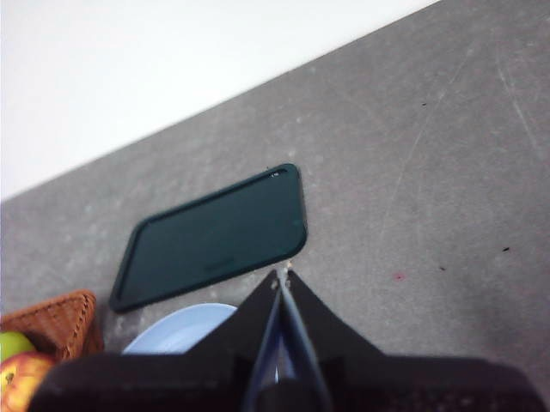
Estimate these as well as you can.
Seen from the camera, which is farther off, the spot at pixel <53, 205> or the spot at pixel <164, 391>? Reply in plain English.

When the spot at pixel <53, 205> and the spot at pixel <164, 391> are compared by camera distance, the farther is the spot at pixel <53, 205>.

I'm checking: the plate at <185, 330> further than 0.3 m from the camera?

Yes

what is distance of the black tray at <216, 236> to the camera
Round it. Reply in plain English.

The photo places the black tray at <216, 236> at a depth of 0.49 m.

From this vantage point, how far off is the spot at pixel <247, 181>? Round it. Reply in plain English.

The spot at pixel <247, 181> has a depth from the camera of 0.54 m.

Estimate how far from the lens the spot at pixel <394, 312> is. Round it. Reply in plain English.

Looking through the camera, the spot at pixel <394, 312> is about 0.33 m away.

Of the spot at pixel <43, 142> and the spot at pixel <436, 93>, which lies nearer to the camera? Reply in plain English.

Comparing the spot at pixel <43, 142> and the spot at pixel <436, 93>, the smaller distance from the camera belongs to the spot at pixel <436, 93>.

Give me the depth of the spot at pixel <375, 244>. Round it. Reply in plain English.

The distance between the lens and the spot at pixel <375, 244> is 0.39 m.

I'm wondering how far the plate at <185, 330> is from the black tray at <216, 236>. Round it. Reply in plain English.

The real-world distance between the black tray at <216, 236> and the plate at <185, 330> is approximately 0.13 m.

